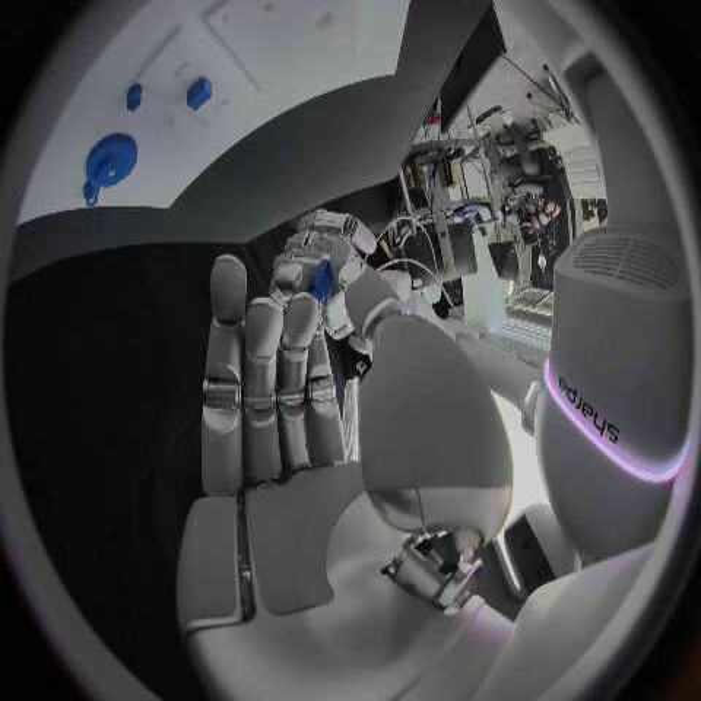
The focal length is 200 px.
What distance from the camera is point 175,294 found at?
622 millimetres

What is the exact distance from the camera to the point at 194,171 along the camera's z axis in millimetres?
189

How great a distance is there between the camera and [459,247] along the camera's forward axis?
0.946m

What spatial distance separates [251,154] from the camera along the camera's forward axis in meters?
0.230
